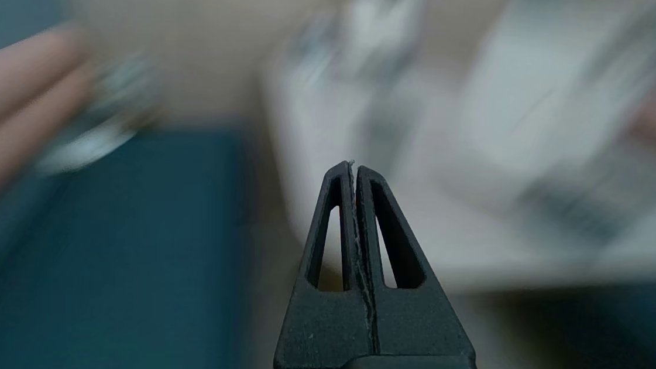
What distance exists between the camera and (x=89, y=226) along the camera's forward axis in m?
0.825

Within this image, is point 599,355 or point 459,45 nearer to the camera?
point 599,355

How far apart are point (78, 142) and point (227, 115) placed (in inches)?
20.40

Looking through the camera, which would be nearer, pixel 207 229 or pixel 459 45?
pixel 207 229

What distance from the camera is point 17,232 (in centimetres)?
78.9

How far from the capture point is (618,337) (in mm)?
900

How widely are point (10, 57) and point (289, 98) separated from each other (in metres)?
0.556

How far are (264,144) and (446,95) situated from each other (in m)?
0.800

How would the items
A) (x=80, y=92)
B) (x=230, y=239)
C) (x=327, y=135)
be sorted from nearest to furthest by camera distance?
1. (x=327, y=135)
2. (x=230, y=239)
3. (x=80, y=92)

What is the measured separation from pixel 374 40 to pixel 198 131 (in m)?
0.646

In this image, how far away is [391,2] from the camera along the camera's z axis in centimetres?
109.0

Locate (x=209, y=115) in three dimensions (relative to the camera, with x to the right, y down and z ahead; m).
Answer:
(-0.448, -0.262, 1.435)

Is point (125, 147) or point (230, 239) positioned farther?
point (125, 147)

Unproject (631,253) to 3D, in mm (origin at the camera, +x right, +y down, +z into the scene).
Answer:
(374, 86, 478)

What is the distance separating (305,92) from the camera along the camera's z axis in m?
0.898

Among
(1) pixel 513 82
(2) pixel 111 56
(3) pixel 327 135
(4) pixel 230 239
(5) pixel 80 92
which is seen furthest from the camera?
(2) pixel 111 56

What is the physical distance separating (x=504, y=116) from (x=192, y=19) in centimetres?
108.4

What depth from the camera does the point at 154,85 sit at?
130.3 cm

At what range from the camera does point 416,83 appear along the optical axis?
41.09 inches

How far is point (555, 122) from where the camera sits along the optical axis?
0.511m

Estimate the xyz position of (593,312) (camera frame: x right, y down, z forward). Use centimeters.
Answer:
(68.1, 32.8, 98.6)

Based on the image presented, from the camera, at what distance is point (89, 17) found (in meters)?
1.164

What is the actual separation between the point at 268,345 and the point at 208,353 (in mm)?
531
